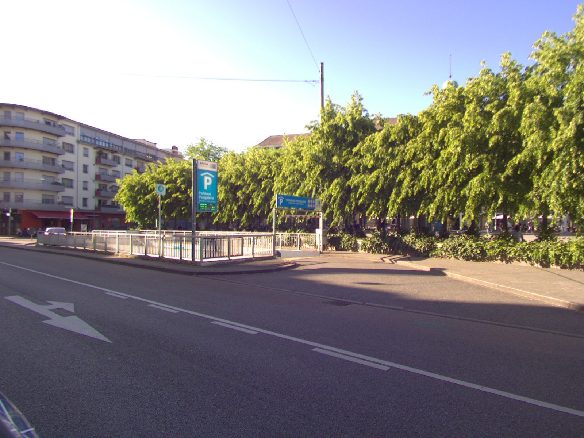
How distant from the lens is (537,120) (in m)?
11.3

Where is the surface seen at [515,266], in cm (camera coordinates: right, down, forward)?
(777, 160, 1279)

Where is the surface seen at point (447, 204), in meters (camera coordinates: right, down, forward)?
(6.35, -0.56, 14.96)

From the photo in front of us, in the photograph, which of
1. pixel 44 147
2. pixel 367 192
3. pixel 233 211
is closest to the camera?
pixel 367 192

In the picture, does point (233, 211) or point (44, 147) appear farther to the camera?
point (44, 147)

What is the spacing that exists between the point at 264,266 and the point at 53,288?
21.8ft

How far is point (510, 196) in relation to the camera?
13577 mm

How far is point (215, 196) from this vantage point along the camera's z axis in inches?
582

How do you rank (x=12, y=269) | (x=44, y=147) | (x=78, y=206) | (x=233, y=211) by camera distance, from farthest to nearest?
(x=78, y=206), (x=44, y=147), (x=233, y=211), (x=12, y=269)

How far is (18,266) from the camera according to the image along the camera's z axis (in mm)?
14018

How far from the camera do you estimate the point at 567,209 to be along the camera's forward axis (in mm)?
11405

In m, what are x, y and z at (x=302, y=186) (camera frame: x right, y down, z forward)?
(0.67, -1.93, 22.41)

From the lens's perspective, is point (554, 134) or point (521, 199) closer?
point (554, 134)

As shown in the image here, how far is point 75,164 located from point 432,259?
6175cm

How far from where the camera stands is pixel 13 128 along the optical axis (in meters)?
50.4

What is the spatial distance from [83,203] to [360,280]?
64.4 metres

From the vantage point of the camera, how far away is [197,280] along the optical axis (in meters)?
10.8

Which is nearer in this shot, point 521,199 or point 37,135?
point 521,199

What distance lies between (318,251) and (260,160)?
1072cm

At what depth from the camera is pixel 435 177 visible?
1475 centimetres

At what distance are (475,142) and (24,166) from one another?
5846 centimetres

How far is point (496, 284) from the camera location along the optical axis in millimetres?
9343

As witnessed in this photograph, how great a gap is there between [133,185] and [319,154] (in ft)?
72.3
